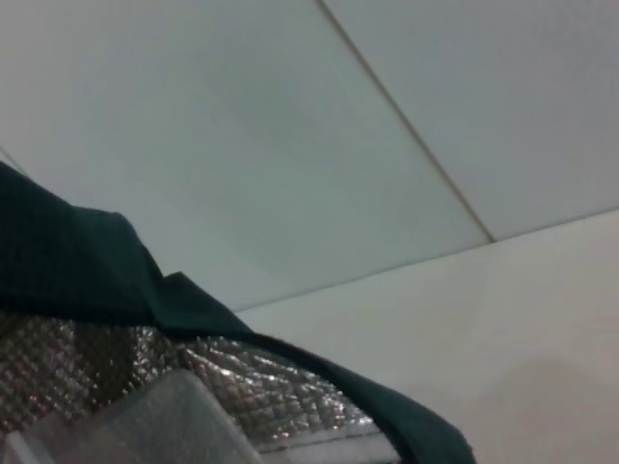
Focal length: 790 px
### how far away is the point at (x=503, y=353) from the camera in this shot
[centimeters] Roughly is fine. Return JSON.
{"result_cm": 44}

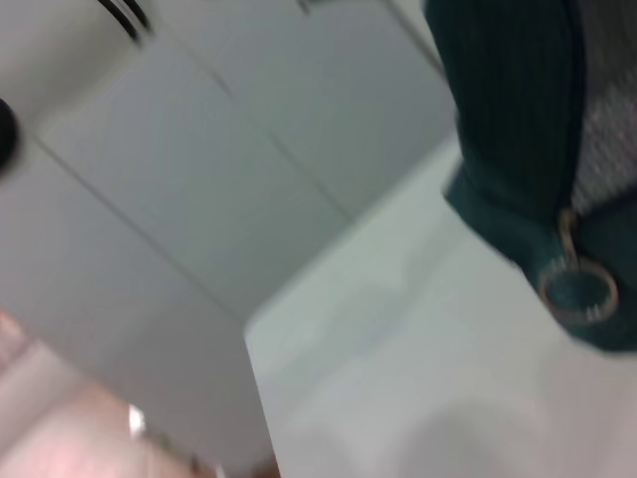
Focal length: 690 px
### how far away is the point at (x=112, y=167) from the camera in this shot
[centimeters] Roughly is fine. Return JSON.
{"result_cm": 155}

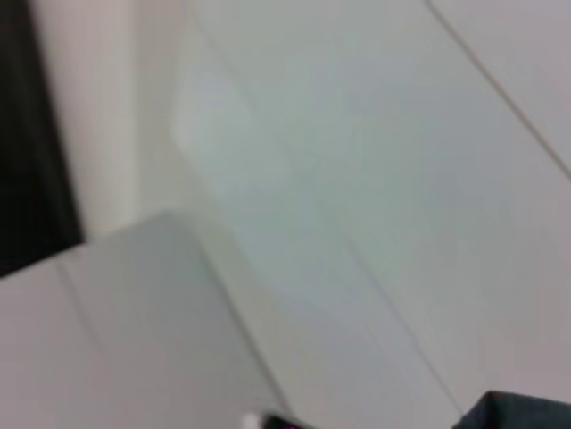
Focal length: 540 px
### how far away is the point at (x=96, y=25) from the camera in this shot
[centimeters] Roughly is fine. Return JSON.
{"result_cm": 156}

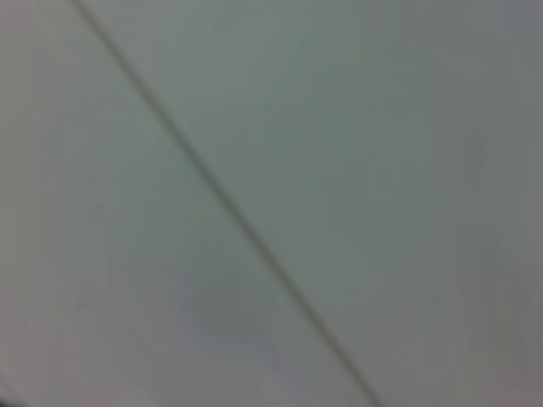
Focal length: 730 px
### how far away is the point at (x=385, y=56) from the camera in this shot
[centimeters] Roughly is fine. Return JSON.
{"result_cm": 40}

